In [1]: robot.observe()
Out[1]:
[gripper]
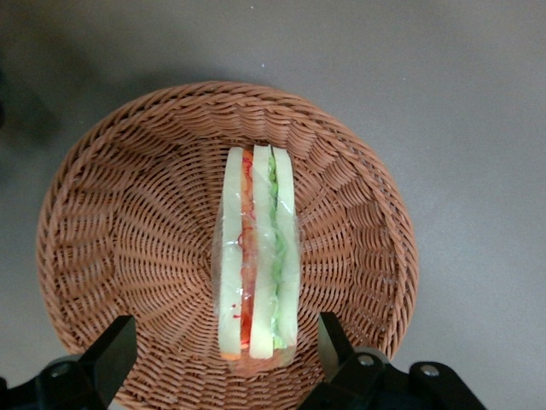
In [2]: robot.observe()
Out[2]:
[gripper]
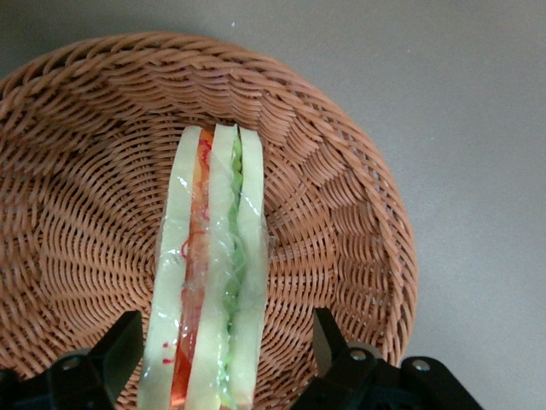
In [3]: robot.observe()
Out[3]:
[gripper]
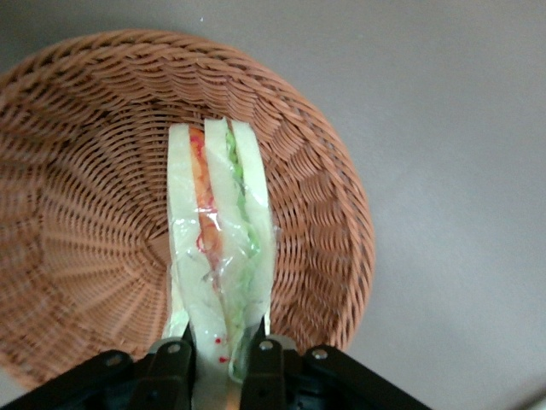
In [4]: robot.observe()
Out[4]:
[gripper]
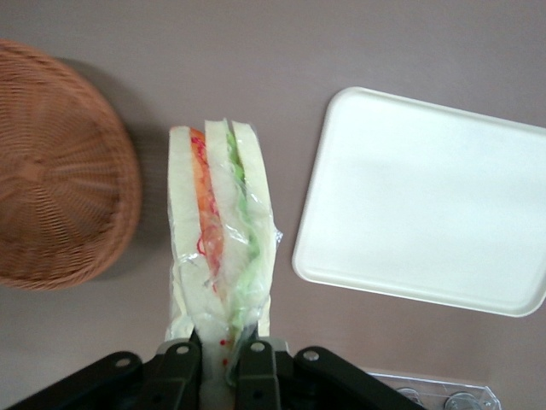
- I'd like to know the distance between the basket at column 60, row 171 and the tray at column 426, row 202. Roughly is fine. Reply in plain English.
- ~48 cm
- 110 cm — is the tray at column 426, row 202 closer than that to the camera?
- yes
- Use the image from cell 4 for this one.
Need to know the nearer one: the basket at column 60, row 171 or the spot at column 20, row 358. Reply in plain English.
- The basket at column 60, row 171 is closer.
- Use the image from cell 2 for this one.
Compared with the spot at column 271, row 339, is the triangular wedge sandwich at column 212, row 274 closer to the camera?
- yes
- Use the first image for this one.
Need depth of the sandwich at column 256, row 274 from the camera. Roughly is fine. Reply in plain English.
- I'd say 19 cm.
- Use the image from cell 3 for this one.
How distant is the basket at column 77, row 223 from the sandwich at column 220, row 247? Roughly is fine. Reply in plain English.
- Straight line: 18 cm.
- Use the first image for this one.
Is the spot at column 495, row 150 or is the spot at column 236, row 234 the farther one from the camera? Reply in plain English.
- The spot at column 495, row 150 is the farther one.
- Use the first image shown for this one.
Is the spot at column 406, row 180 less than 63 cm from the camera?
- yes
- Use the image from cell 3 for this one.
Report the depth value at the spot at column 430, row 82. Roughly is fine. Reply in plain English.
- Maybe 25 cm.
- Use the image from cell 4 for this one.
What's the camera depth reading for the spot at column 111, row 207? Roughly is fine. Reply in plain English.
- The spot at column 111, row 207 sits about 43 cm away.
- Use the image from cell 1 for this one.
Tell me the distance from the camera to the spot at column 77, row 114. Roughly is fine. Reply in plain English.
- Looks like 28 cm.
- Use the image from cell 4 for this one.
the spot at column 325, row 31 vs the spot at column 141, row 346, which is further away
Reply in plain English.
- The spot at column 141, row 346, it's more distant.
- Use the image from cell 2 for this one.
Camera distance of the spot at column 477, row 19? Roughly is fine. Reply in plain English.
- I'd say 21 cm.
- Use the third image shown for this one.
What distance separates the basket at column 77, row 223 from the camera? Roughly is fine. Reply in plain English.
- I'd estimate 25 cm.
